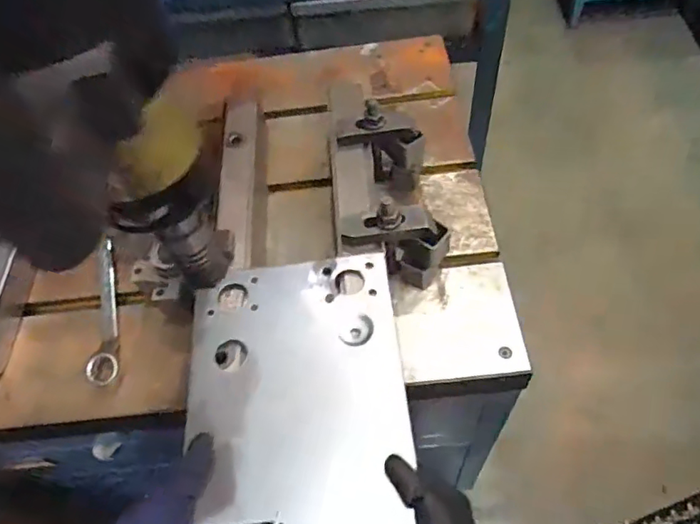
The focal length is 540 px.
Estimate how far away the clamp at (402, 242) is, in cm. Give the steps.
Edge pixels: (339, 220), (437, 272)
True size ~ 12.4 cm
Size in the image = sqrt((437 - 339)**2 + (272 - 220)**2) = 111 px
Depth = focal length * true size / size in the image = 540 * 12.4 / 111 = 60.3 cm
